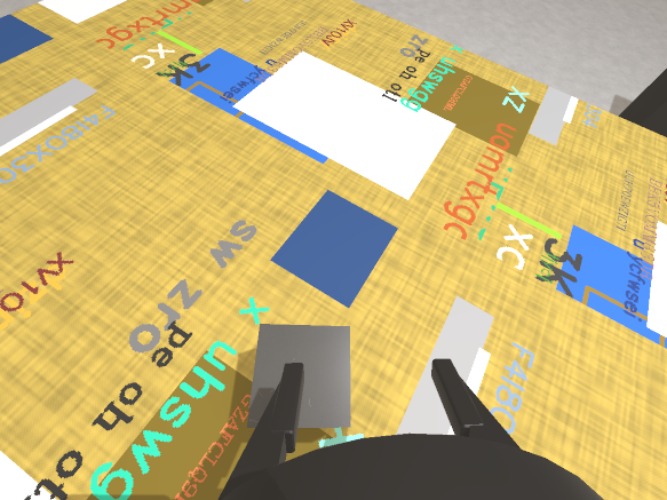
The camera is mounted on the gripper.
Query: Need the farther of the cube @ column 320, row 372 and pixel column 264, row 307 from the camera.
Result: pixel column 264, row 307
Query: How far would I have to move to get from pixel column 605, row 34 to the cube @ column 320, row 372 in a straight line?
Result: 112.7in
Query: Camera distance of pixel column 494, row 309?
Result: 9.0in
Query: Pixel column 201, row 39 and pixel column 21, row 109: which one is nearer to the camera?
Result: pixel column 21, row 109
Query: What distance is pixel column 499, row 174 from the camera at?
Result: 11.4in
